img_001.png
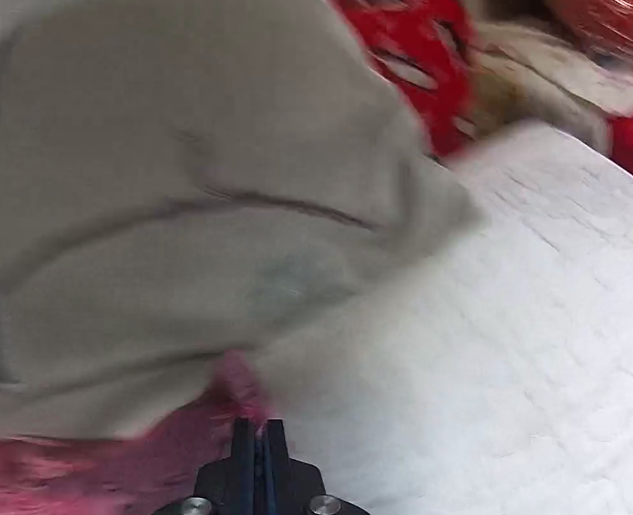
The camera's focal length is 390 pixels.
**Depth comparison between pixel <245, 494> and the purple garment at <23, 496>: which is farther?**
The purple garment at <23, 496>.

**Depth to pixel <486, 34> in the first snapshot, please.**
43.0 cm.

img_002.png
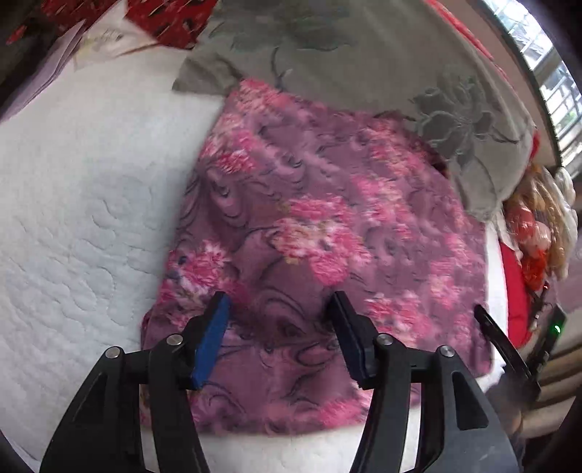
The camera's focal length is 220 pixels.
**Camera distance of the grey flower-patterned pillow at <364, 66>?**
17.6 cm.

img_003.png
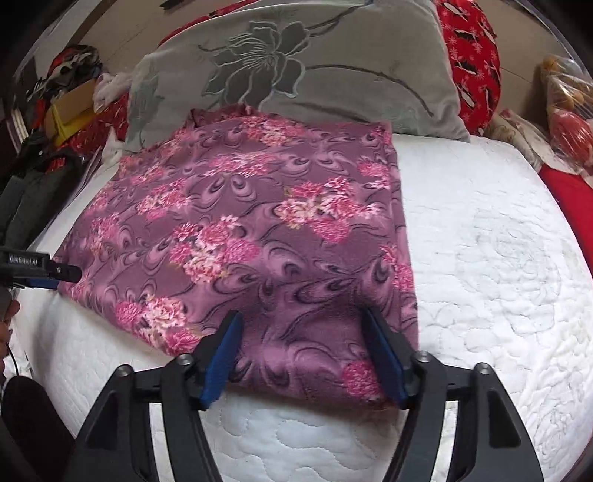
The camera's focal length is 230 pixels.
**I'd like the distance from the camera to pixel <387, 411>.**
8.8 cm.

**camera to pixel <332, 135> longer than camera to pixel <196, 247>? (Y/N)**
Y.

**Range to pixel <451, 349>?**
10.0 cm.

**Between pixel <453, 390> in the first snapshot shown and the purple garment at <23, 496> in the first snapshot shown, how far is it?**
19.0 cm.

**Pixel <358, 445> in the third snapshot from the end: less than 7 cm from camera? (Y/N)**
N.

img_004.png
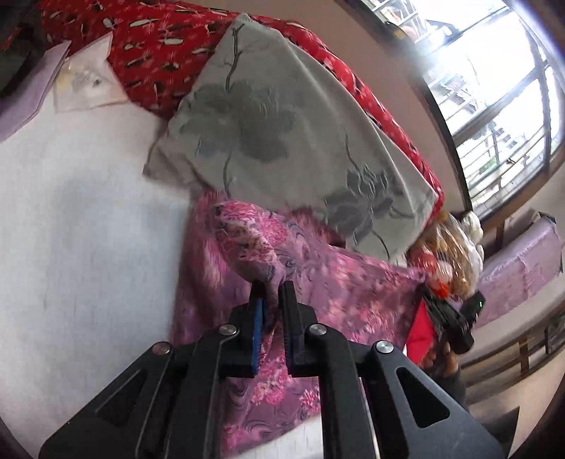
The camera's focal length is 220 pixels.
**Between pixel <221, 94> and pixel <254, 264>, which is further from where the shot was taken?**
Pixel <221, 94>.

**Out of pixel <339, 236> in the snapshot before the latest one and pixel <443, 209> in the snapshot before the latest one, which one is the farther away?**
Pixel <443, 209> in the snapshot before the latest one.

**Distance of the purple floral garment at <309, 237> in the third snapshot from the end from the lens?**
12.1 cm.

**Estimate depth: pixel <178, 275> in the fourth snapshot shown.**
20.7 cm.

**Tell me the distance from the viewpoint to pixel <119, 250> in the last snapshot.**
17.3 cm.

